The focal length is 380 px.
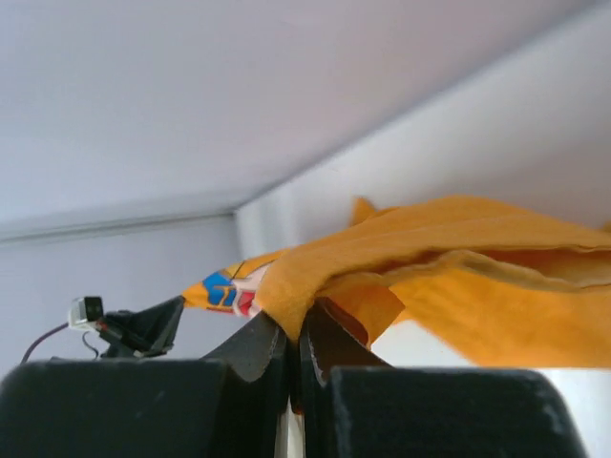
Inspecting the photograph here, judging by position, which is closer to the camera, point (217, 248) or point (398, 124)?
point (398, 124)

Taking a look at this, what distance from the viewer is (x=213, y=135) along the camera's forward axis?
14.69 inches

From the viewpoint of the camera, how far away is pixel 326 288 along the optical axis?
130 millimetres

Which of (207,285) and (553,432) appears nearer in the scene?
(553,432)

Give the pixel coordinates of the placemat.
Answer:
[458,248]

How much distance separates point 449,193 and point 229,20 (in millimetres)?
250

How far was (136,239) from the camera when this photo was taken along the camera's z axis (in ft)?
2.89

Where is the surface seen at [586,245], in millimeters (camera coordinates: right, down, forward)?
(169, 8, 223)

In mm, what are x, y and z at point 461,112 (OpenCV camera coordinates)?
(142, -109, 338)

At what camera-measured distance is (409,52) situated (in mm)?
268

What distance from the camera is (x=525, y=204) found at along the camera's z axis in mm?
289

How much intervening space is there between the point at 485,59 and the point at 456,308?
212 mm

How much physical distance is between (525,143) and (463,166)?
6.0cm

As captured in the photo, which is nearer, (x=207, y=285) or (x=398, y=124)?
(x=398, y=124)

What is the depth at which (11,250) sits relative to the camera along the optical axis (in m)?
0.77

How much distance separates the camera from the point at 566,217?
0.867 feet

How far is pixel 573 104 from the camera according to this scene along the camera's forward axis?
0.26 m

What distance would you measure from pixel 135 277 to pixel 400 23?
2.706ft
